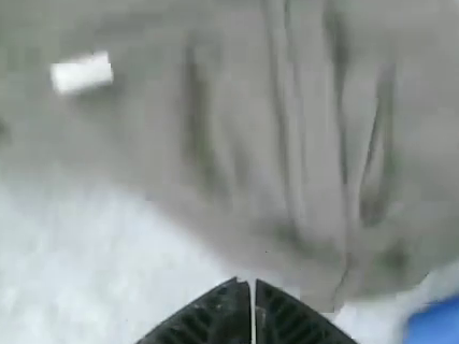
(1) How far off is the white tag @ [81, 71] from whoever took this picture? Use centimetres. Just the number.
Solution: 17.6
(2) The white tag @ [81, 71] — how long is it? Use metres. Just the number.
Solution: 0.023
